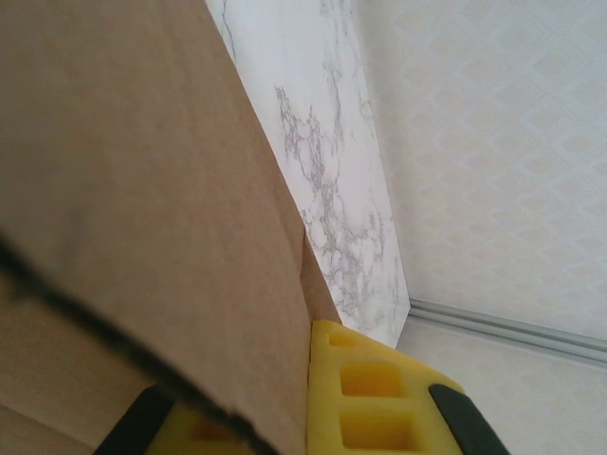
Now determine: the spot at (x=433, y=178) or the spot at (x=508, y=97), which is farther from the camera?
the spot at (x=433, y=178)
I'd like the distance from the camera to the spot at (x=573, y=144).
16.6 inches
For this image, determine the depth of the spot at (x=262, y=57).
11.5 inches
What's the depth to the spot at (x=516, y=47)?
15.0 inches
